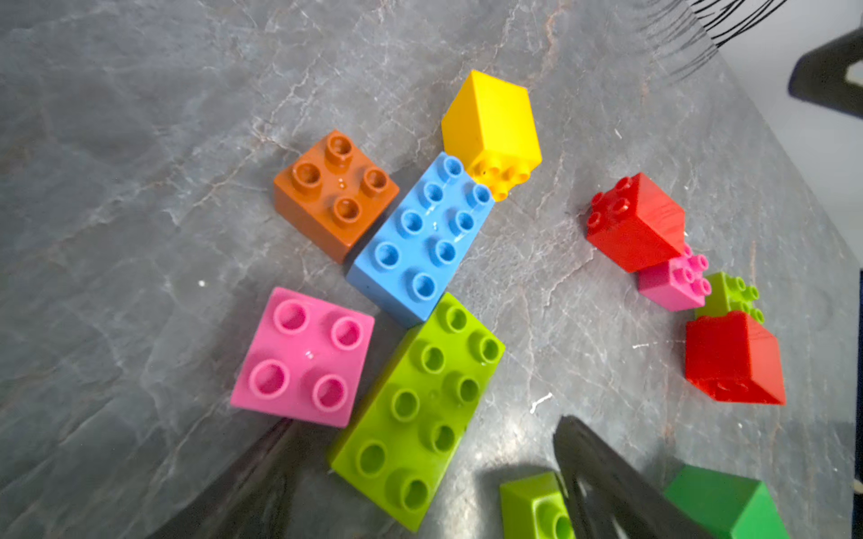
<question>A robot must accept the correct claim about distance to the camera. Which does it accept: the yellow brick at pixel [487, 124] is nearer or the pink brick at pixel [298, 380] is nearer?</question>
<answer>The pink brick is nearer.</answer>
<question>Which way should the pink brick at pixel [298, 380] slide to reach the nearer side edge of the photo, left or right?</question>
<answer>Left.</answer>
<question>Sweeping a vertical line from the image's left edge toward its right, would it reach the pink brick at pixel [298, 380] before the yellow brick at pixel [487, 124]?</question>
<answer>Yes.</answer>
